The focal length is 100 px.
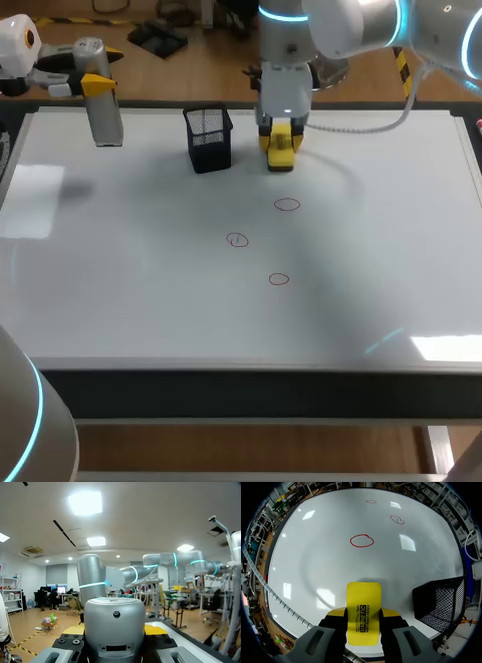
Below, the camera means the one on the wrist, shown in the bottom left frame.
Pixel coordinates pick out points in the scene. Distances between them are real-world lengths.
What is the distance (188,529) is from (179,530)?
32.4cm

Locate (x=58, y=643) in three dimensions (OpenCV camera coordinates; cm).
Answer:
(-4.7, 5.3, 5.2)

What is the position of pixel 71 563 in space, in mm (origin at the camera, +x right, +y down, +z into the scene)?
(-2675, -568, 5095)

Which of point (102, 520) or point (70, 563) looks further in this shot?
point (70, 563)

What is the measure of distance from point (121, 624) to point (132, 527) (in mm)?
2883

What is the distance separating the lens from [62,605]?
12.934 ft

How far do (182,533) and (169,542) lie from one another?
811 mm

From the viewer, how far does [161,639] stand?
6.3 centimetres

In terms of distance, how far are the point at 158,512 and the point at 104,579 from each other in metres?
2.284

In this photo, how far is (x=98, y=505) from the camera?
1635 millimetres

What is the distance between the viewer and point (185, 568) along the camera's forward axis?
14.865 ft

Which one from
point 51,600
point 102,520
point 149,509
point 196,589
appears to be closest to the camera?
point 149,509

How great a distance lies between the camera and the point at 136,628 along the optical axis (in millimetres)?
68

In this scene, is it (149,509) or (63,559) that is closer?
(149,509)

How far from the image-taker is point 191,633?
1.489 meters

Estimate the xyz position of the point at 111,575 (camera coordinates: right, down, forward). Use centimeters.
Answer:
(-3.8, 1.2, 43.3)

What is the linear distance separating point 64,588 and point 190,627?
5.609 meters

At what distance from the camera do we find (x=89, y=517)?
2.043 metres

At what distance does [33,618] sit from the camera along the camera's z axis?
2.211 m

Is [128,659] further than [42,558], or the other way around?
[42,558]

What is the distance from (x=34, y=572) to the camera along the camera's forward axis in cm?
395.4

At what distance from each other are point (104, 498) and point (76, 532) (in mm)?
1452

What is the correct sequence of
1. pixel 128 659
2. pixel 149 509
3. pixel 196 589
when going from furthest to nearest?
1. pixel 196 589
2. pixel 149 509
3. pixel 128 659
